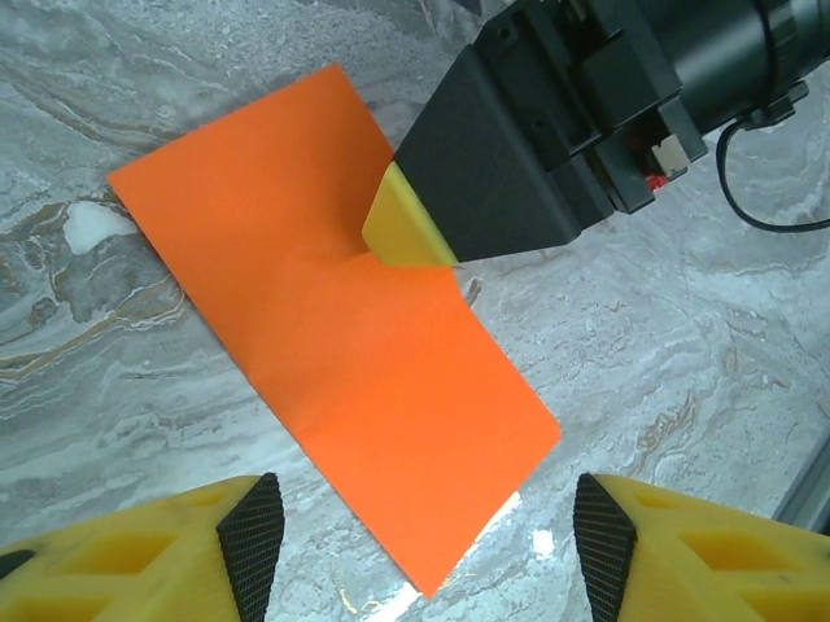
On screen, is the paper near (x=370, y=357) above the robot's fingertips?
Yes.
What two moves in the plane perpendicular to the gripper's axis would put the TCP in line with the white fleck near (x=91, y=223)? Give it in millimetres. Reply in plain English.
Shift 118 mm left and 24 mm up.
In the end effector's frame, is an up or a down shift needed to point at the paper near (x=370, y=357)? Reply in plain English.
Move the gripper down.
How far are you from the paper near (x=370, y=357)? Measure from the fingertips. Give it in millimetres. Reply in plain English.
117 mm, roughly.
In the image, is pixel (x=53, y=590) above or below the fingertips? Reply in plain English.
In the image, pixel (x=53, y=590) is below the fingertips.
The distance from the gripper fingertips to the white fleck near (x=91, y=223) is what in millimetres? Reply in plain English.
It measures 157 mm.
